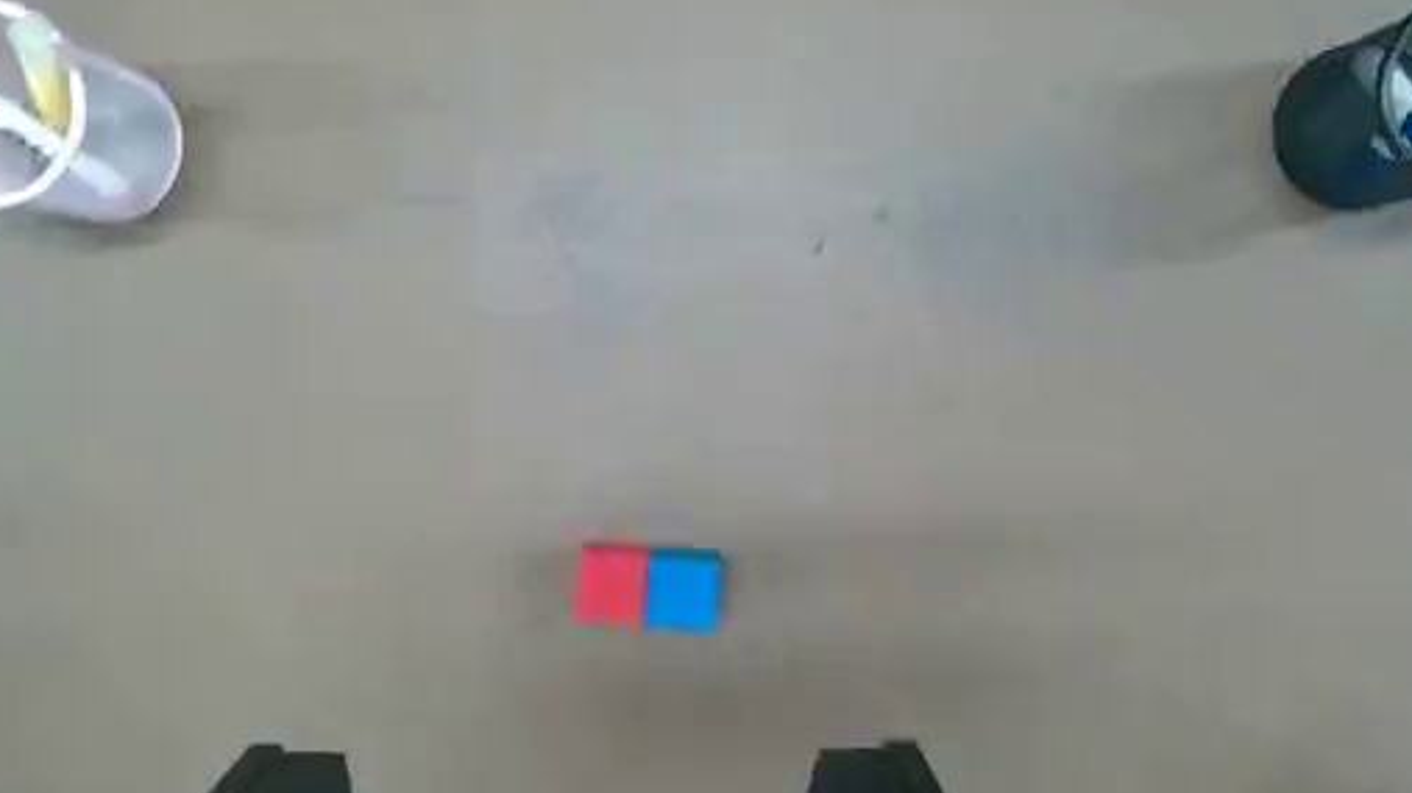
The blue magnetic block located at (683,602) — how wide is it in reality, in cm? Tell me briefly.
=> Close to 3.8 centimeters.
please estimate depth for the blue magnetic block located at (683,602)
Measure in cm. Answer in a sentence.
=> That's 53.1 centimeters.
